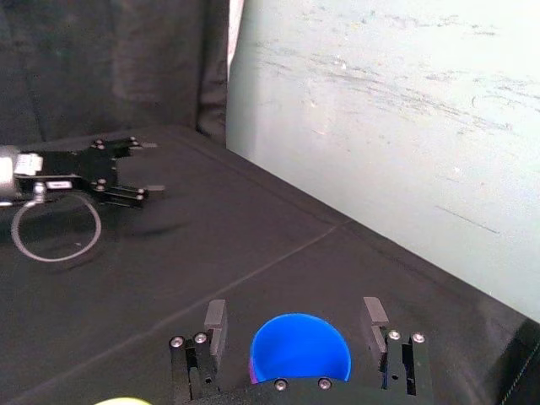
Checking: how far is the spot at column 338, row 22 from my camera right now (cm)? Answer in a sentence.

From the viewpoint of this photo, the spot at column 338, row 22 is 75.5 cm away.

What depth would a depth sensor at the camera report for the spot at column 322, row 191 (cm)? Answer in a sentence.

The camera is separated from the spot at column 322, row 191 by 93.8 cm.

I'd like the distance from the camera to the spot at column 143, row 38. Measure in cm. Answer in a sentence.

The z-distance from the camera to the spot at column 143, row 38 is 73.7 cm.

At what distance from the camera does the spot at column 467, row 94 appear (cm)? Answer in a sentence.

The z-distance from the camera to the spot at column 467, row 94 is 58.9 cm.

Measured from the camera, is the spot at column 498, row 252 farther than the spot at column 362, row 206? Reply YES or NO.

NO

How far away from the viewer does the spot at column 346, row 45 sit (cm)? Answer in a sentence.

From where the picture was taken, the spot at column 346, row 45 is about 75.7 cm away.

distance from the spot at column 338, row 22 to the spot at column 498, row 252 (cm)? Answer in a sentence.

The vector from the spot at column 338, row 22 to the spot at column 498, row 252 has a length of 59.4 cm.

